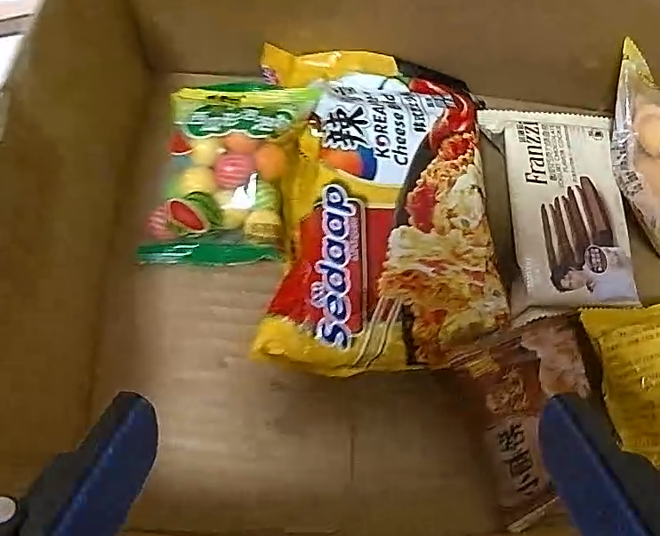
> 0.5 m: is point x=575, y=251 farther than that from the camera?
no
> Next, the distance between point x=192, y=432 and point x=280, y=359. Answer in a sentence.
The direct distance between point x=192, y=432 and point x=280, y=359 works out to 0.050 m.
> How far back from point x=559, y=455 is point x=523, y=423 along the optical axis? Answer in a sentence.
The range offset of point x=523, y=423 beyond point x=559, y=455 is 0.103 m.
> I need to know: is point x=176, y=30 over 0.4 m from the camera?
no
> Tell me how far it is between point x=575, y=251 and point x=559, y=455. Answer in a sentence.
The distance from point x=575, y=251 to point x=559, y=455 is 0.143 m.
> What's the camera's distance to point x=280, y=359? Answer in a sentence.
Seen from the camera, point x=280, y=359 lies at a depth of 0.208 m.
> Quick one: depth of point x=192, y=432? Answer in a sentence.
The distance from the camera to point x=192, y=432 comes out to 0.211 m.
